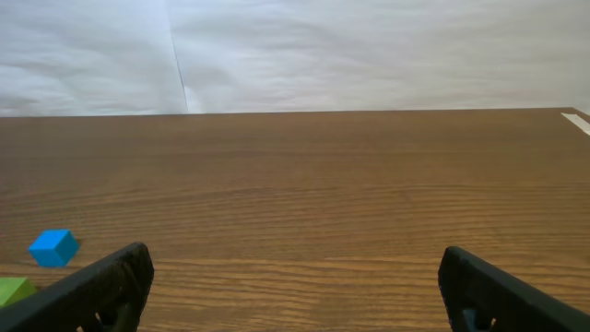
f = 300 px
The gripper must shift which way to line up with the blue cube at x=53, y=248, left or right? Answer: Left, that's it.
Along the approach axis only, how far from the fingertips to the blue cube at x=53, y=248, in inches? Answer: About 6 inches, forward only.
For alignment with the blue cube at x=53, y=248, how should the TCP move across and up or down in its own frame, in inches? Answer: Move the gripper 10 inches to the left and 5 inches down.
